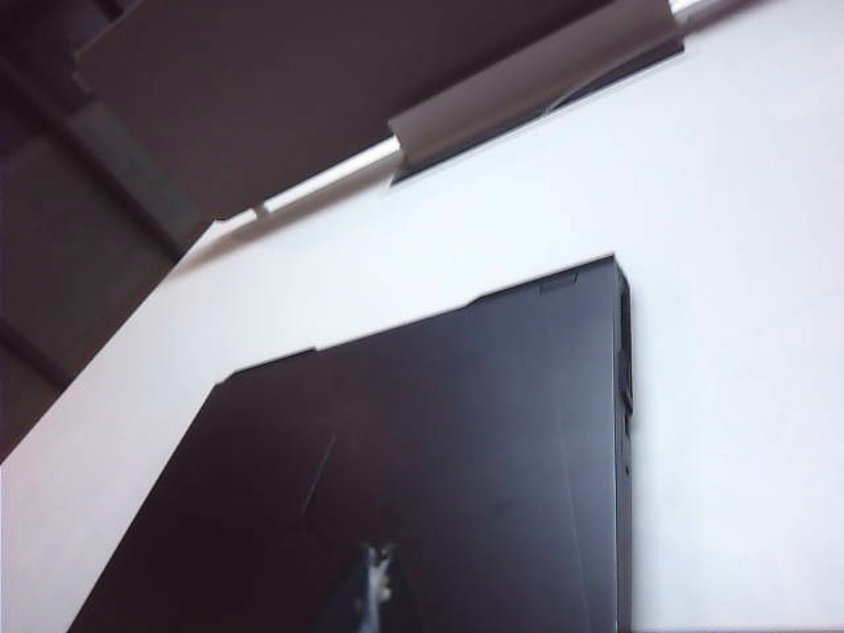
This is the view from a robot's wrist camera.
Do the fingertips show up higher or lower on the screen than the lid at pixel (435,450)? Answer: Lower.
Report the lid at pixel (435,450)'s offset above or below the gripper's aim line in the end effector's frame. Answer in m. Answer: 0.153 meters down.
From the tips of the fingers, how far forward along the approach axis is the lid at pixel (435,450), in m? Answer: Around 0.178 meters.
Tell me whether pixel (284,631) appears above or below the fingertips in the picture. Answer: Below.
